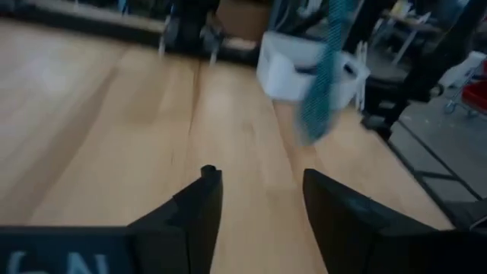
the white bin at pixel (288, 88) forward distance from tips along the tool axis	35.7 centimeters.
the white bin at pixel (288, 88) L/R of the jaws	Right.
